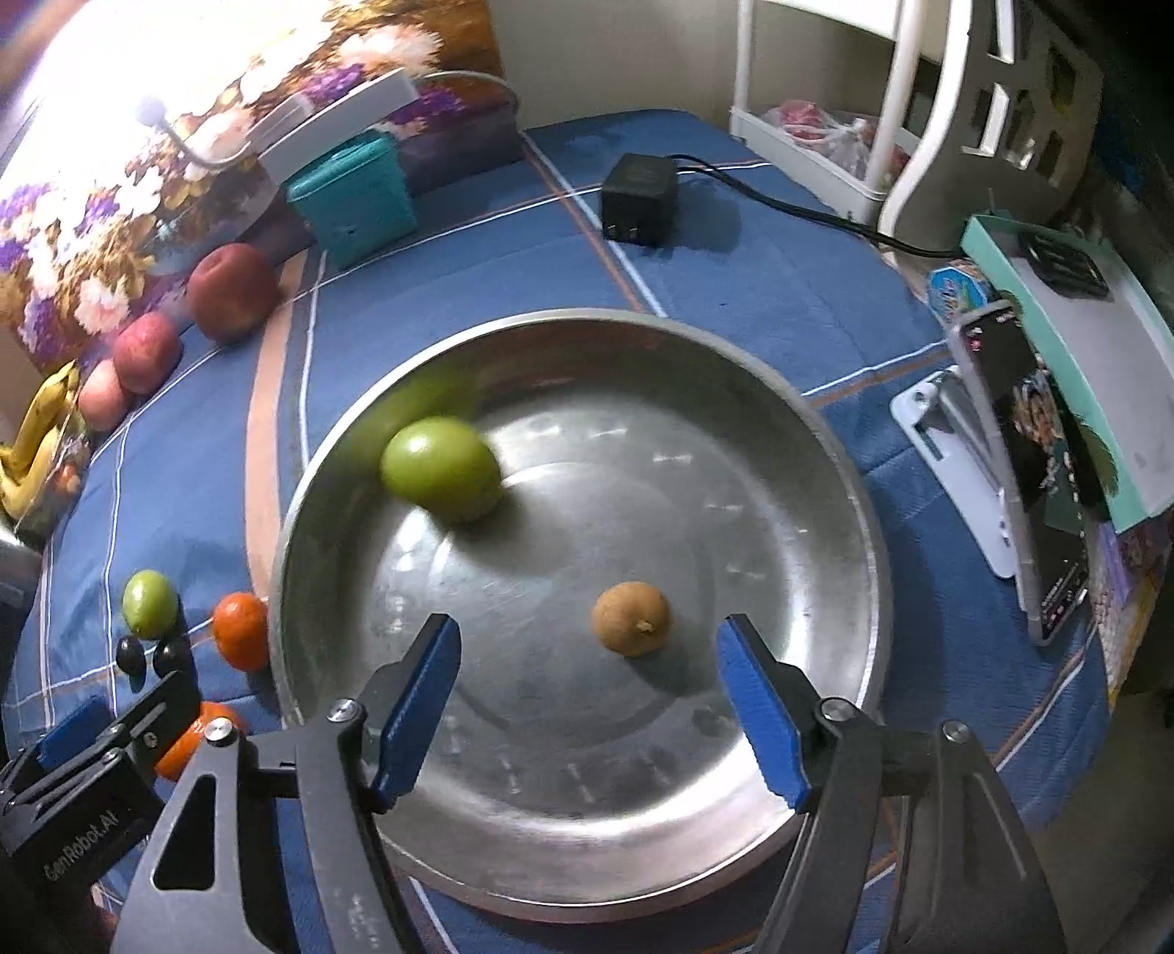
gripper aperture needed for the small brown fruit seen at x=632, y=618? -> 2.7 centimetres.
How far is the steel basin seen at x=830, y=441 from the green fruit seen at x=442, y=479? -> 14.5 centimetres.
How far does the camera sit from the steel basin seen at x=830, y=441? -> 15.0 centimetres.
